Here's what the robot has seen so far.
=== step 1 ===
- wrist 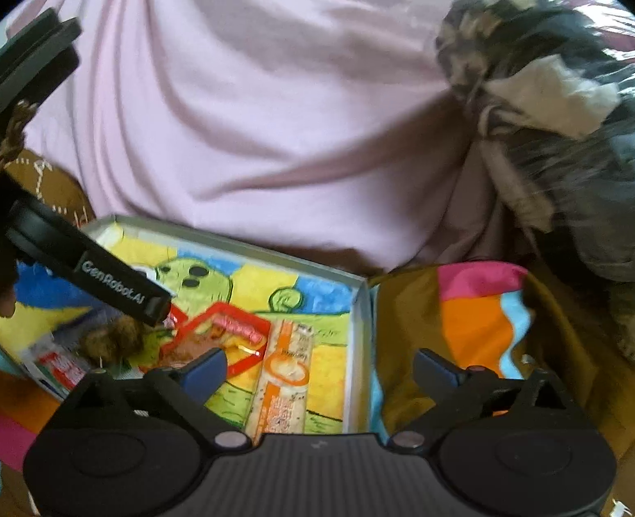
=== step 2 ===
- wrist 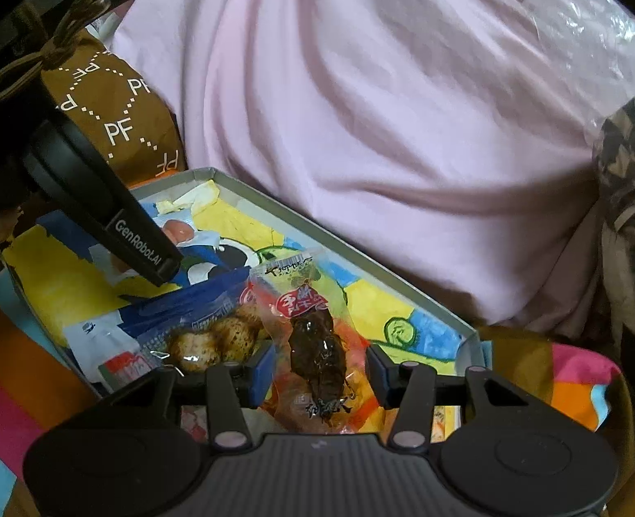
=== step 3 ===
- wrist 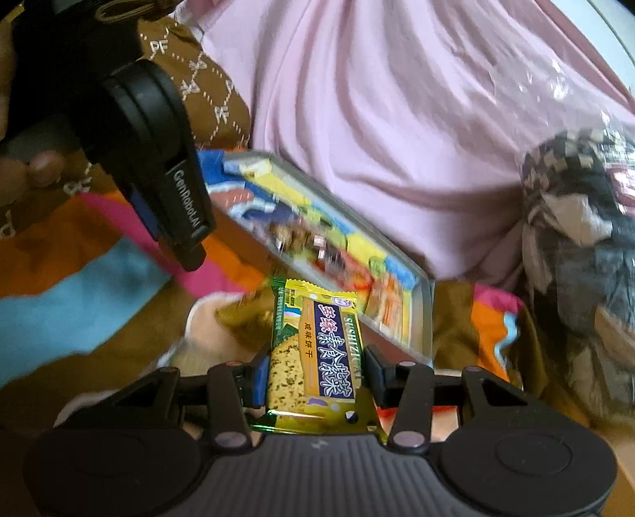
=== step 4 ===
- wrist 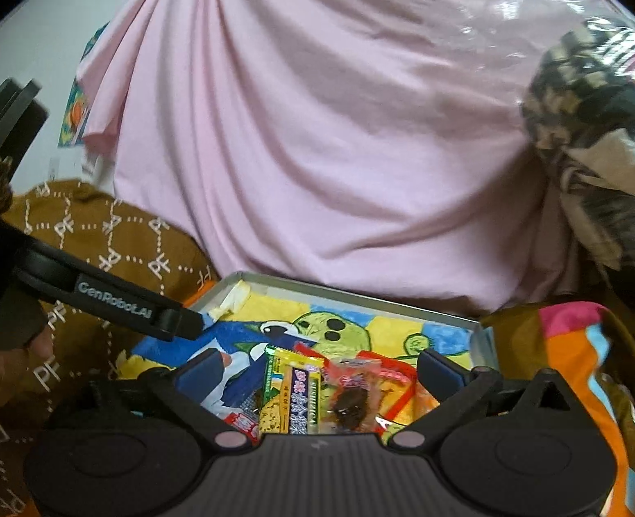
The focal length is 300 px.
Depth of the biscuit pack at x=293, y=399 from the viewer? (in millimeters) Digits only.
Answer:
233
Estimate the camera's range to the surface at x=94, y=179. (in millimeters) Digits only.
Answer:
530
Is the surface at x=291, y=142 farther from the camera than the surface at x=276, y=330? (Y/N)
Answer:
Y
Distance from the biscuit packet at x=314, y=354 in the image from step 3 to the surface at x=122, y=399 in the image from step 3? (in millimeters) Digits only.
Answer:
84
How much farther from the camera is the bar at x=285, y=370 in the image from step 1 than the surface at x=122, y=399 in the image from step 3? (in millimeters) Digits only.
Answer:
138
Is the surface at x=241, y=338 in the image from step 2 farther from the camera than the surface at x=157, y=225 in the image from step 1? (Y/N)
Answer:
N
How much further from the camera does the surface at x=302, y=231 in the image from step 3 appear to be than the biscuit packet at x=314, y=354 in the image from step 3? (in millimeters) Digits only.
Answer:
240
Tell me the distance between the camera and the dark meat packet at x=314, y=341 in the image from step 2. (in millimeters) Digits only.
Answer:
135
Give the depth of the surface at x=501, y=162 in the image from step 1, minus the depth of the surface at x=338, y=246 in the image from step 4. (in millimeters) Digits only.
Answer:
-147
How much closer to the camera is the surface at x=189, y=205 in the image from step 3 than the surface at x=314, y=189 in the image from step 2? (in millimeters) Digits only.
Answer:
217
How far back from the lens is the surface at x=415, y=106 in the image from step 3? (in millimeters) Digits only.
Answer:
526
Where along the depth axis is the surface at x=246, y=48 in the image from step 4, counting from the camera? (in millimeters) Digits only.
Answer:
423
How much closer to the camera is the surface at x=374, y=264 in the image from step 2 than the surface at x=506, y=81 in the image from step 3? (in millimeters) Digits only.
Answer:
163
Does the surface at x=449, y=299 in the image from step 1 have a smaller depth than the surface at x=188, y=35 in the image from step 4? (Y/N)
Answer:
Y
